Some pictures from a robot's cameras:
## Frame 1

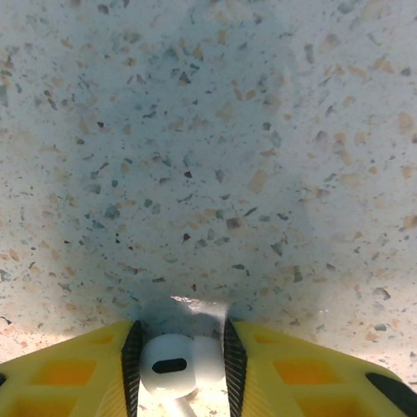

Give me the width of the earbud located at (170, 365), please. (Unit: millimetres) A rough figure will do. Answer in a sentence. A gripper closing on the earbud located at (170, 365) needs an opening of about 14 millimeters.
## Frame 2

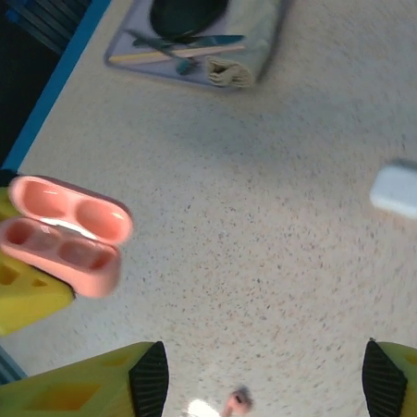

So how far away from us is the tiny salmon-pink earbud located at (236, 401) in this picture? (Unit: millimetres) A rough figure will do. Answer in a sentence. The camera sees the tiny salmon-pink earbud located at (236, 401) at a depth of 342 millimeters.
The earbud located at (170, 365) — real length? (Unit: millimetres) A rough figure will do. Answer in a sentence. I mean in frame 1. In the real world, the longest dimension of the earbud located at (170, 365) is about 21 millimeters.
